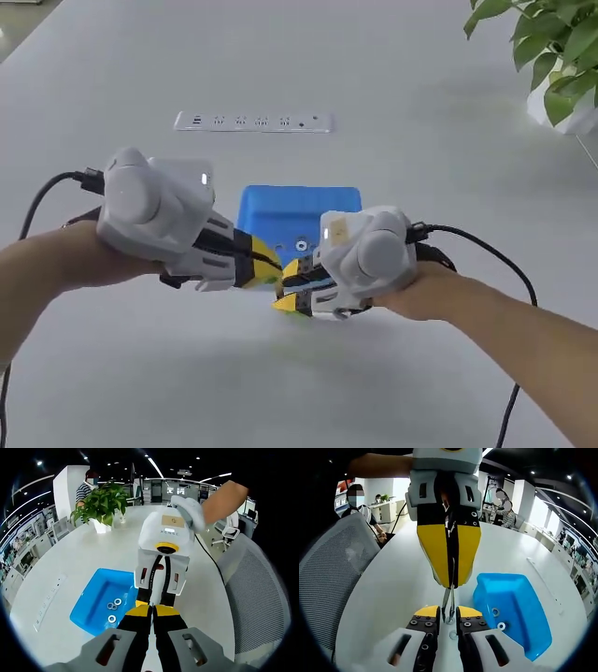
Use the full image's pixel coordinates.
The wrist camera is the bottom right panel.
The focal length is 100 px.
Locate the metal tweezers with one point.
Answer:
(446,596)

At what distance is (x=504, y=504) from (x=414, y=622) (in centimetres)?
232.4

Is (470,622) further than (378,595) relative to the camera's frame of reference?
No

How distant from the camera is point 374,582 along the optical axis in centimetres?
16.8

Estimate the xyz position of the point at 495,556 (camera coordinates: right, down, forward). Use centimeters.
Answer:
(15.7, -1.9, 30.9)

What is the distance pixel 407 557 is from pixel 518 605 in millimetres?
296

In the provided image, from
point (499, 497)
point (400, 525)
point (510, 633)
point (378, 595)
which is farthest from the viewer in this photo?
point (400, 525)

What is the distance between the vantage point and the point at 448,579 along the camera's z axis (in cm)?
7.0

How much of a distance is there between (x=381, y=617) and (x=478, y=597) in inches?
6.63

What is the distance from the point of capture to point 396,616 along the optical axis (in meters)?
0.13

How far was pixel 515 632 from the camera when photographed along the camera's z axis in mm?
115

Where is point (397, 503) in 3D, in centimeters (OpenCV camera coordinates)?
(-205.2, -234.1, 306.5)

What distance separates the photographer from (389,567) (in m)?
0.21

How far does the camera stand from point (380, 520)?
8.834 feet

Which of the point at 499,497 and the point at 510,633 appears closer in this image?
the point at 510,633

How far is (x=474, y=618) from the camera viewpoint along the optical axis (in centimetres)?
8.0

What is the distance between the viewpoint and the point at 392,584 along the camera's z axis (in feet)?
0.58

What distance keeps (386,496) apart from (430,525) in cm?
396.2
